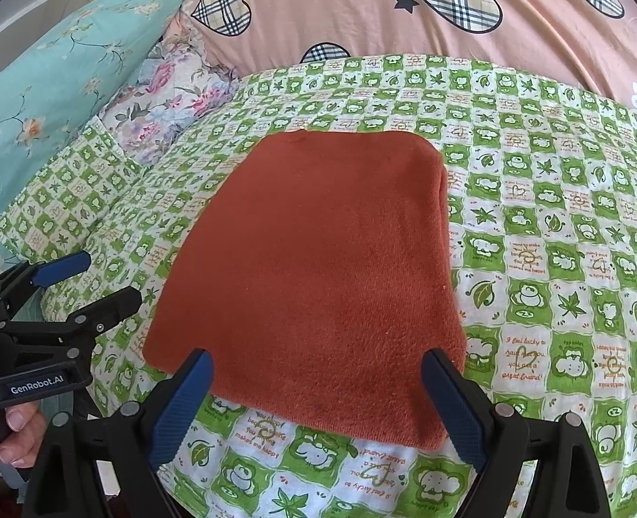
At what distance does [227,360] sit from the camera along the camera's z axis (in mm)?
174

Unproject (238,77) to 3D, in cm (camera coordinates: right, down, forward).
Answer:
(-20.1, -46.9, 58.5)

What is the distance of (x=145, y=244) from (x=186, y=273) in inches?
7.16

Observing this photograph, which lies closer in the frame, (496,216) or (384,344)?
(384,344)

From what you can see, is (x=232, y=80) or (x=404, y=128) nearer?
(x=404, y=128)

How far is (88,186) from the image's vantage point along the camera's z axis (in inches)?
16.52

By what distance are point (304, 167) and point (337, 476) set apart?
0.273m

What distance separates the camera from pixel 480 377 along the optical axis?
15.0 centimetres

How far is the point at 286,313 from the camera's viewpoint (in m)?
0.182

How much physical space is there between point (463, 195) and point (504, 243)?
74 mm

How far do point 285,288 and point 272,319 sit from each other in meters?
0.024

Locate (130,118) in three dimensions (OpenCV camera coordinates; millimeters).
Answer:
(-441, -340, 488)

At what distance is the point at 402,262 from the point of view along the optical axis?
7.35 inches

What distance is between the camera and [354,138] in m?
0.295

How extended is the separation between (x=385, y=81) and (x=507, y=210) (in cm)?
33.5

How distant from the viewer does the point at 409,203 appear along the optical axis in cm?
20.5

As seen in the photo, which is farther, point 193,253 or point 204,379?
point 193,253

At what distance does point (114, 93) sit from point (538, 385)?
866 mm

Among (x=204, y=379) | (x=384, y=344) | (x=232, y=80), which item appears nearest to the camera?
(x=204, y=379)

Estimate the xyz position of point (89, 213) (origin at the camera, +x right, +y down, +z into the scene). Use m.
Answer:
(-0.467, -0.101, 0.424)

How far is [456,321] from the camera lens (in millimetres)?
153

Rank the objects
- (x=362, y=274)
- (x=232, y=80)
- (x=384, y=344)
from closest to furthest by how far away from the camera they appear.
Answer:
(x=384, y=344) → (x=362, y=274) → (x=232, y=80)

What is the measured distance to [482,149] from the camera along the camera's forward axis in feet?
0.944
